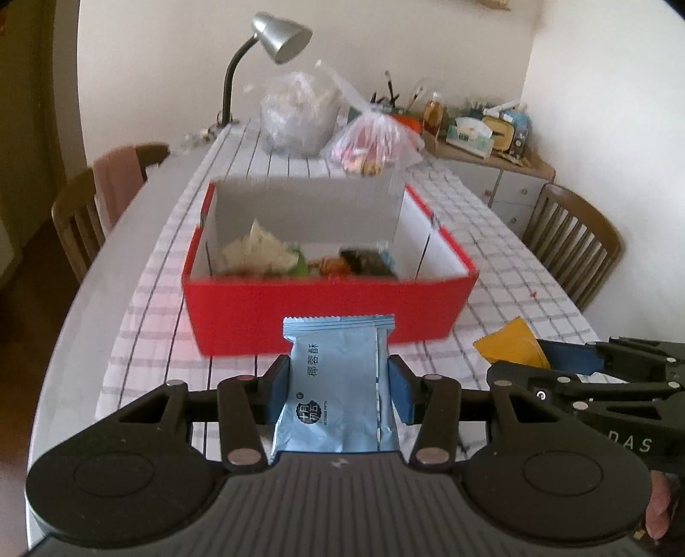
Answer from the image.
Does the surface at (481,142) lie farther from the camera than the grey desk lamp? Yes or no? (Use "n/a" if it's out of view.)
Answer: Yes.
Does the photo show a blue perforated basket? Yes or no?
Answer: No.
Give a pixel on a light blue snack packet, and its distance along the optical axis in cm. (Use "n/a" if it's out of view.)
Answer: (338,385), 12.9 cm
